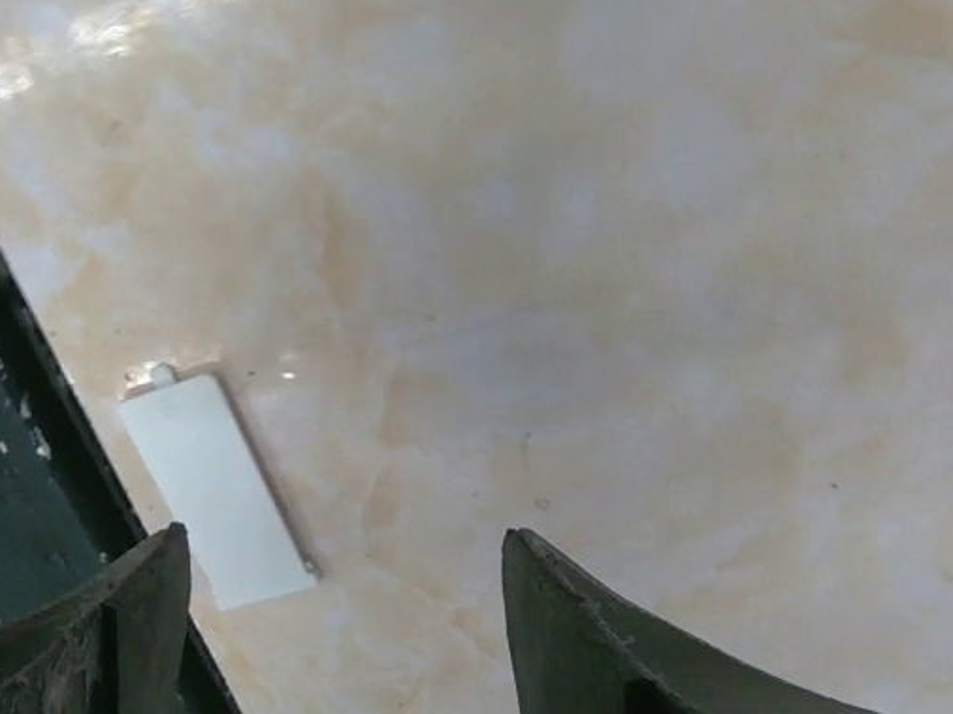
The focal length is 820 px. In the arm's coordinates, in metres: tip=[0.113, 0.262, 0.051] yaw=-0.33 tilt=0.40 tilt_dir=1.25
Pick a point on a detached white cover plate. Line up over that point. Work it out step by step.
Detached white cover plate: at (185, 430)
Going straight down, the gripper lands at: (348, 444)
Error right in the image ≈ -0.037 m
Error up in the image ≈ 0.003 m
Image right, in the arm's axes = (cos(yaw), sin(yaw)) = (cos(-0.33), sin(-0.33)) = (0.946, -0.324)
Image up, in the arm's axes = (-sin(yaw), cos(yaw)) = (0.324, 0.946)
Move = error right × image right + error up × image up = -0.037 × (0.946, -0.324) + 0.003 × (0.324, 0.946) = (-0.034, 0.015) m
New position = tip + move = (0.113, 0.262) + (-0.034, 0.015) = (0.079, 0.277) m
Distance to move = √((-0.034)² + 0.015²) = 0.037 m
Lined up before moving (within 0.02 m)? 0.037 ≥ 0.02, so no
